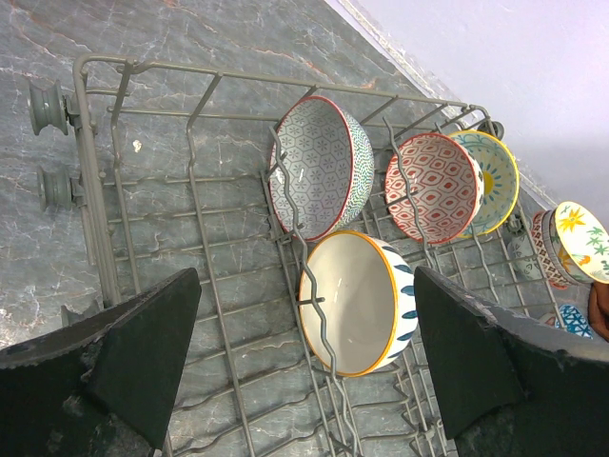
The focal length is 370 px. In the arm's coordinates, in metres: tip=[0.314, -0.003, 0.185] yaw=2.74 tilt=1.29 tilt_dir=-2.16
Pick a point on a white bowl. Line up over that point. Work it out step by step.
White bowl: at (357, 303)
Where the gripper would land: (182, 319)
Offset right in the picture ~ 0.112 m
Offset up in the picture ~ 0.012 m
Picture right, in the arm's axes = (cos(yaw), sin(yaw)) = (cos(2.74), sin(2.74)) = (-0.920, 0.391)
Picture up, in the arm's axes = (-sin(yaw), cos(yaw)) = (-0.391, -0.920)
Move = offset right * picture right + offset up * picture up = 0.112 * (-0.920, 0.391) + 0.012 * (-0.391, -0.920) = (-0.108, 0.033) m
Target = tip + move = (0.314, -0.003) + (-0.108, 0.033) = (0.206, 0.030) m
Length of the move = sqrt((-0.108)**2 + 0.033**2) = 0.113 m
Already lined up (within 0.02 m)? 0.113 >= 0.02, so no
